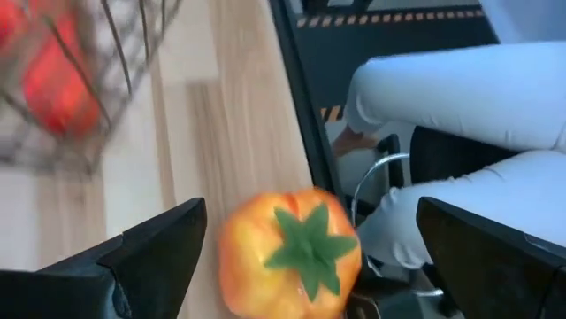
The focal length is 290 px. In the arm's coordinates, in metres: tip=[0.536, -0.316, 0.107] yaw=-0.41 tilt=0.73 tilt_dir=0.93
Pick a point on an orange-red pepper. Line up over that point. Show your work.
Orange-red pepper: pixel (287, 252)
Where the gripper would land: (293, 225)
Gap right in the image ≈ -0.003 m
Gap up in the image ≈ -0.013 m
Image right, in the arm's axes = (cos(yaw), sin(yaw)) = (cos(-0.41), sin(-0.41)) = (0.917, -0.399)
Image up, in the arm's axes = (-sin(yaw), cos(yaw)) = (0.399, 0.917)
Move = gap right · image right + gap up · image up = -0.003 · (0.917, -0.399) + (-0.013) · (0.399, 0.917) = (-0.008, -0.011) m
Goal = tip + move = (0.536, -0.316) + (-0.008, -0.011) = (0.528, -0.327) m
Length of the move = √((-0.008)² + (-0.011)²) = 0.014 m
Lined up to begin with (within 0.02 m)? 0.014 < 0.02, so yes
